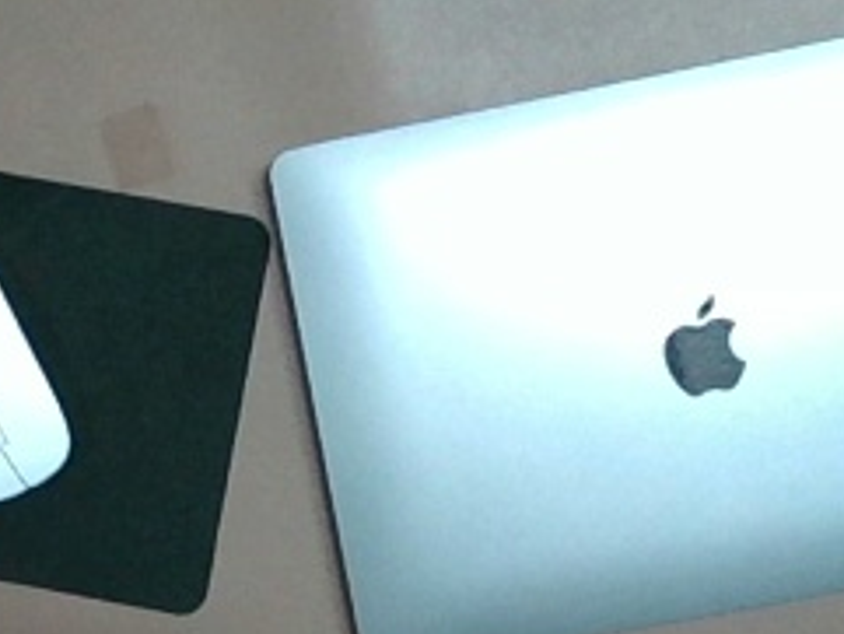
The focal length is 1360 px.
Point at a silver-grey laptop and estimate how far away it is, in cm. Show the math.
Position in the image: (705, 341)
Edge pixels: (656, 77), (757, 604)
Span in pixels = sqrt((757 - 656)**2 + (604 - 77)**2) = 537 px
Physical span ~ 20.9 cm
Depth = focal length * physical span / span in pixels = 1360 * 20.9 / 537 = 52.9 cm
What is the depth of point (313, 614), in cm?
55.1
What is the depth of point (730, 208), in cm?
52.3
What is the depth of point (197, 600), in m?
0.552
